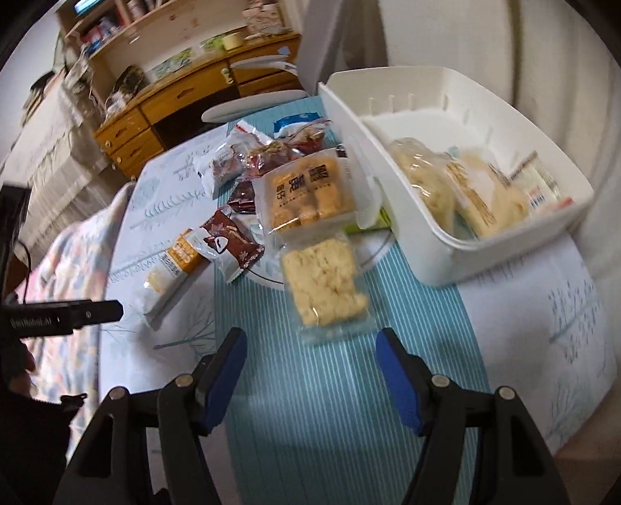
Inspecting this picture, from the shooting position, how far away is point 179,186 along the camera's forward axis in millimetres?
360

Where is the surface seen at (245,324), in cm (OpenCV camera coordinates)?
(-6.1, 6.6, 21.7)

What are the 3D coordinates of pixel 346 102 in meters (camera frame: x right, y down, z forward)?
(0.056, -0.237, 0.334)

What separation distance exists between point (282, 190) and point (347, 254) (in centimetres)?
8.7

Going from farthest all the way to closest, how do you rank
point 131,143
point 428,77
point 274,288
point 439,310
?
point 131,143
point 428,77
point 274,288
point 439,310

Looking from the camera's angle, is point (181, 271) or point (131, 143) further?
point (131, 143)

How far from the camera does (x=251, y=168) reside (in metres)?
0.289

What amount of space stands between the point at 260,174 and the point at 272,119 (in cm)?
19.7

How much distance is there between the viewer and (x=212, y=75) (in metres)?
0.869

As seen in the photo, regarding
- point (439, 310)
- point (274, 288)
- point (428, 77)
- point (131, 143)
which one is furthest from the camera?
point (131, 143)

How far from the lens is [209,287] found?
9.65 inches

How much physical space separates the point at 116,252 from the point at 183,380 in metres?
0.375

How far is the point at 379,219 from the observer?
229mm

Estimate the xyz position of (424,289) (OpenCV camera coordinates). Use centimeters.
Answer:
(10.2, 3.2, 20.3)

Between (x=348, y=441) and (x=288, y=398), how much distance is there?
6.1cm

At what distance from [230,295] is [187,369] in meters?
0.090

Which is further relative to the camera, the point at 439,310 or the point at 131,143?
the point at 131,143

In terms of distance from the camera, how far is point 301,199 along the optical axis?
0.214m

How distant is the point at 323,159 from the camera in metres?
0.219

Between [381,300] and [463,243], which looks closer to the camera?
[463,243]

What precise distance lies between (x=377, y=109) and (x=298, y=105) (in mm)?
165

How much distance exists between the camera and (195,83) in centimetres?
87.3

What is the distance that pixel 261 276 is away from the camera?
0.240m
